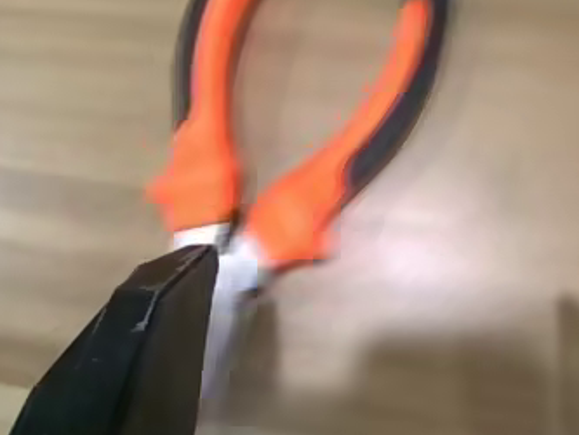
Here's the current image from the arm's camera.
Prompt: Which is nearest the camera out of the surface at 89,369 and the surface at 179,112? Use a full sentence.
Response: Weighing the surface at 89,369 against the surface at 179,112 for camera distance, the nearer is the surface at 89,369.

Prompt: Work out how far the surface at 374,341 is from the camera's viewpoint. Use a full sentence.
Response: From the viewpoint of this photo, the surface at 374,341 is 0.168 metres away.

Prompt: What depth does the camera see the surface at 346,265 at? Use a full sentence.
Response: From where the picture was taken, the surface at 346,265 is about 0.174 metres away.

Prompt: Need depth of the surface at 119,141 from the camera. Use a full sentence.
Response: Judging by eye, the surface at 119,141 is 0.193 metres from the camera.

